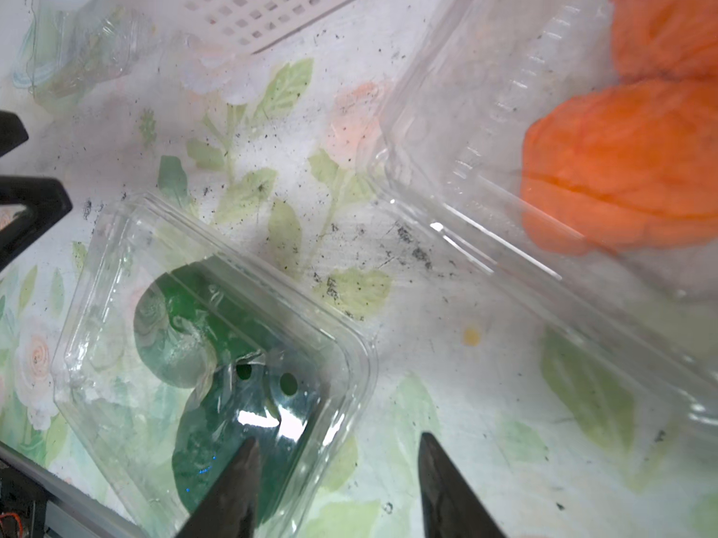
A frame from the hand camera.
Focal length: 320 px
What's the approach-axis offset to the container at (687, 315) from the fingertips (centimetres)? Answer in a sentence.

Measured along the approach axis, the fingertips are short of the container at (687, 315) by 4.0 cm.

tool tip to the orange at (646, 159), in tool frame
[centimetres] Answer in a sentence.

Seen from the gripper's frame, the fingertips reach the orange at (646, 159) by moving 9.1 cm right, 7.2 cm up and 3.6 cm forward.

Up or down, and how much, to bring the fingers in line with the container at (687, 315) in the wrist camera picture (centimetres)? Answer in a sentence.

On the wrist cam picture, the container at (687, 315) is away from where the fingers aim, vertically, by 1.7 cm up.

